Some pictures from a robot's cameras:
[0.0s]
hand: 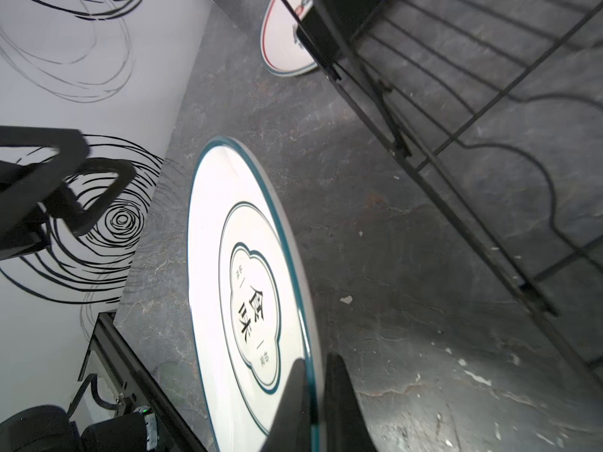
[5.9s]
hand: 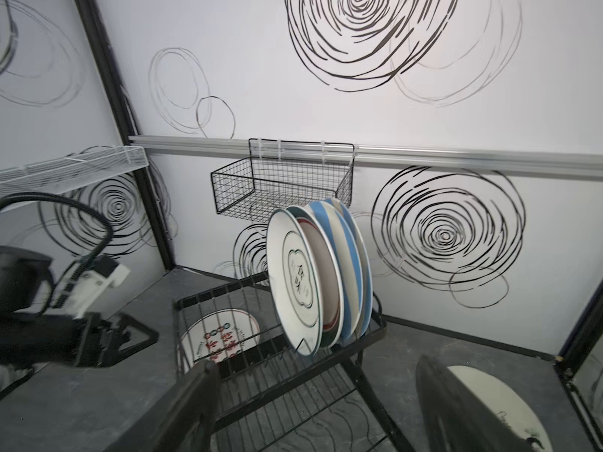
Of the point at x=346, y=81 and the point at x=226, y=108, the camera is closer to the point at x=346, y=81.
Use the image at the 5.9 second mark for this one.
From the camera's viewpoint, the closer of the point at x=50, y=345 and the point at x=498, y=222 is the point at x=50, y=345.
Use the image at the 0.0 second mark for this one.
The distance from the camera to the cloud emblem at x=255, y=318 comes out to 165 millimetres.
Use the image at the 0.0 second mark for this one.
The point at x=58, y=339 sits 516 millimetres from the camera.
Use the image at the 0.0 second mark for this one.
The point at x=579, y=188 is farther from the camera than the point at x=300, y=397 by 61 millimetres.
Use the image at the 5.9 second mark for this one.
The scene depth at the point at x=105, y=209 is 770 millimetres.
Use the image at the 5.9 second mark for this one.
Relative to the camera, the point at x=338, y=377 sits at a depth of 527 millimetres.
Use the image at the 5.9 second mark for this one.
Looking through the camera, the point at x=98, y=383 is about 577 millimetres away.
